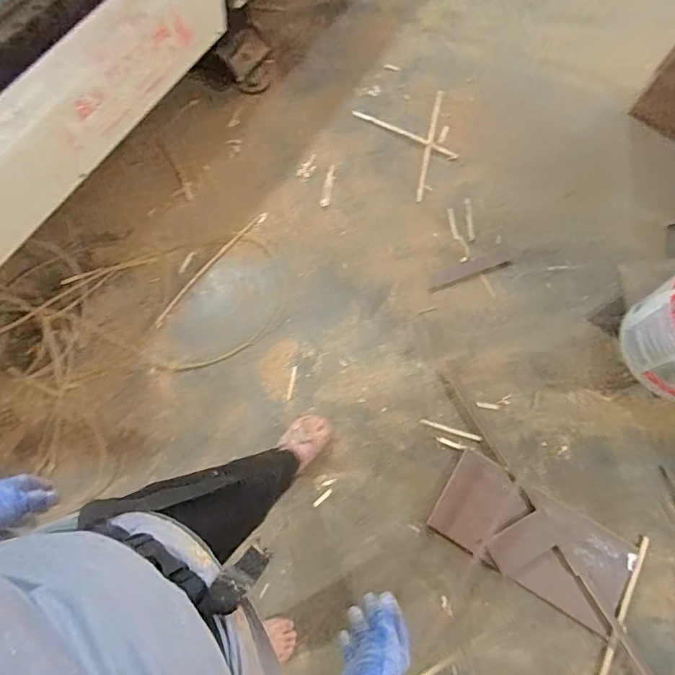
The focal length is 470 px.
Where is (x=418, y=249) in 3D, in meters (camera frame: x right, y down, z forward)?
(0.244, -0.266, 1.415)

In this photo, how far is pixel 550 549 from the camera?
3.624ft

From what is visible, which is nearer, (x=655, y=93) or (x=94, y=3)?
(x=94, y=3)

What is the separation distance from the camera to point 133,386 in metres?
1.282

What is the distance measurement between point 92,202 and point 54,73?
39.8 cm

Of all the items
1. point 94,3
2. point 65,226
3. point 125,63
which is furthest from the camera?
point 65,226

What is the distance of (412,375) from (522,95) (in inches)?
44.14

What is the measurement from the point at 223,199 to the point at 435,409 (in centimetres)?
91.4

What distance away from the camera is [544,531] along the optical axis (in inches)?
44.02

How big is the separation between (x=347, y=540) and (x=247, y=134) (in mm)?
1276

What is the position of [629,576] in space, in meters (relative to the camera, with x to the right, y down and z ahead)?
(0.681, 0.556, 1.093)

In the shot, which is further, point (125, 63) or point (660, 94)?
point (660, 94)

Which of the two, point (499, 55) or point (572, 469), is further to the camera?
point (499, 55)

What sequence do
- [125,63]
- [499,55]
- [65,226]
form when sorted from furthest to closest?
[499,55], [65,226], [125,63]

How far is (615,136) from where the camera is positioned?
159.3 cm

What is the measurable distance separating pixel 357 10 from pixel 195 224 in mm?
1300

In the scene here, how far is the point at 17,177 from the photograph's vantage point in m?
1.120

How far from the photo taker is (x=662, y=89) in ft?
4.774

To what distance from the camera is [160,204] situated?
4.820 feet

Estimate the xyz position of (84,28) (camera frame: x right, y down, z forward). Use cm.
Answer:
(-59.5, -72.8, 110.6)

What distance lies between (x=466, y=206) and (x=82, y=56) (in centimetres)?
110.8

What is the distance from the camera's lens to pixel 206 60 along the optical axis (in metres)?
1.567

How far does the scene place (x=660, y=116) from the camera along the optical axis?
1486mm
